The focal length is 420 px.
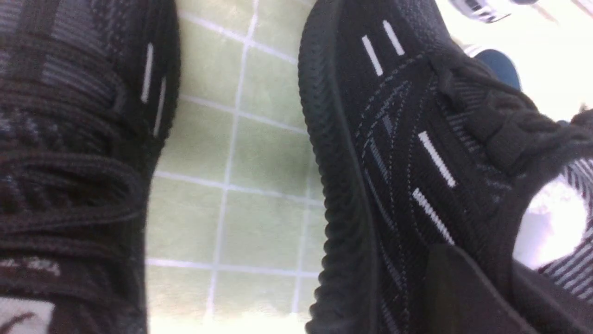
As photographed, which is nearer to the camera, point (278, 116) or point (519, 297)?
point (519, 297)

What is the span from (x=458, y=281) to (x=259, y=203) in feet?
0.454

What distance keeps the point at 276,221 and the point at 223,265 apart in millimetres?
38

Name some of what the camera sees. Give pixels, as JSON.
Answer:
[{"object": "held shoe", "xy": [407, 153]}]

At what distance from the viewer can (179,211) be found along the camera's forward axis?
19.8 centimetres

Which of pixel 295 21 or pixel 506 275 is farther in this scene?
pixel 295 21

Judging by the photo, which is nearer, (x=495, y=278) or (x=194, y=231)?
(x=495, y=278)

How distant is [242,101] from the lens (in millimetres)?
224

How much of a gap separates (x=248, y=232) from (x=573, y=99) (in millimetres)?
403

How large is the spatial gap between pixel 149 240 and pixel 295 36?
143 mm

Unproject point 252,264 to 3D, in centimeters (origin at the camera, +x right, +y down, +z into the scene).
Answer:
(-2.4, 4.7, 21.5)

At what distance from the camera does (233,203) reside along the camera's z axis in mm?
214

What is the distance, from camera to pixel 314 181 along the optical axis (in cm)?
24.4

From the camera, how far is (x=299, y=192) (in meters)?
0.237

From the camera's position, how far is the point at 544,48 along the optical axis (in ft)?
1.376

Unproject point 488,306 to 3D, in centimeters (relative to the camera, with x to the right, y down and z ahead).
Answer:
(3.9, 2.8, 8.8)

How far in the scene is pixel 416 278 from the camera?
11.7 cm

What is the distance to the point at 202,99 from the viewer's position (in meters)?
0.212
